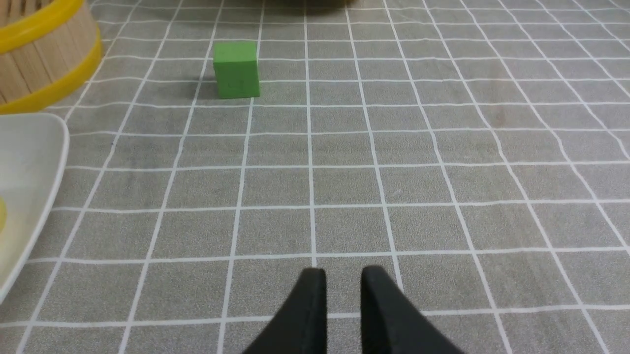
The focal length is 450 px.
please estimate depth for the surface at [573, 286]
Its depth is about 0.255 m.
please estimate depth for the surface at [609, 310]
Its depth is about 0.245 m.
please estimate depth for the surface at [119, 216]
Its depth is about 0.286 m.
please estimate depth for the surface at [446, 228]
Its depth is about 0.285 m.
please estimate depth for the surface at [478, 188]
Its depth is about 0.313 m.
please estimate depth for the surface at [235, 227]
Its depth is about 0.282 m.
